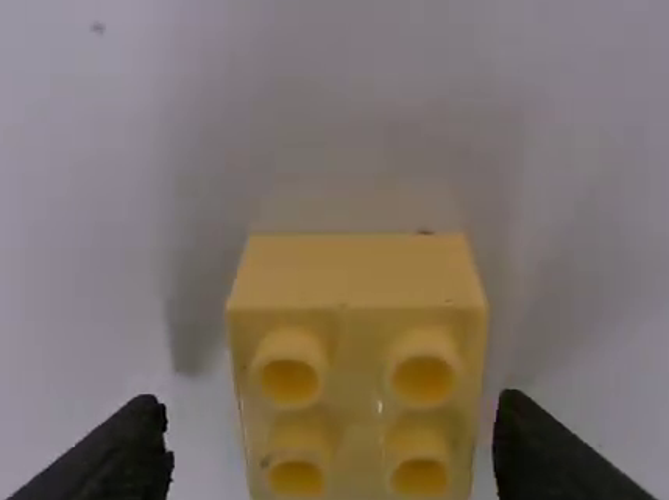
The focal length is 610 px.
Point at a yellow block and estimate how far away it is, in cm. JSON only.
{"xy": [356, 371], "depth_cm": 7.5}
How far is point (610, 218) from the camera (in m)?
0.088
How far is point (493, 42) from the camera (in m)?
0.078
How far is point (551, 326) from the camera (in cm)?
9.7
